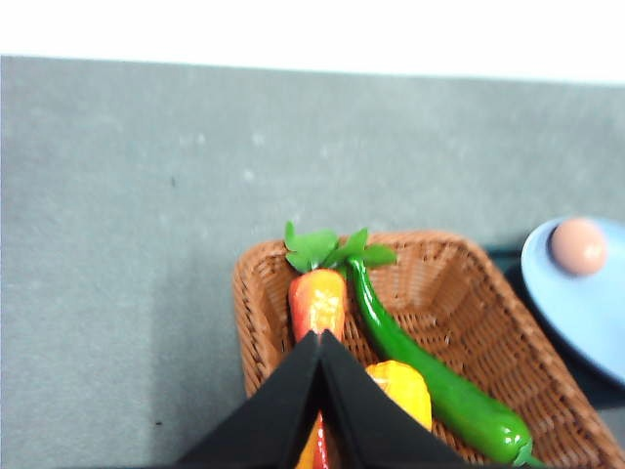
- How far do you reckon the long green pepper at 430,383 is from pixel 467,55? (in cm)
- 63.3 cm
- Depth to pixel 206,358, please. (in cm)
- 32.4 cm.
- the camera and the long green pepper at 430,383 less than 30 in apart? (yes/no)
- yes
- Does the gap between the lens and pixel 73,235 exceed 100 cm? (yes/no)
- no
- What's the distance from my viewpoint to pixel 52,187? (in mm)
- Pixel 52,187 sits about 431 mm away.
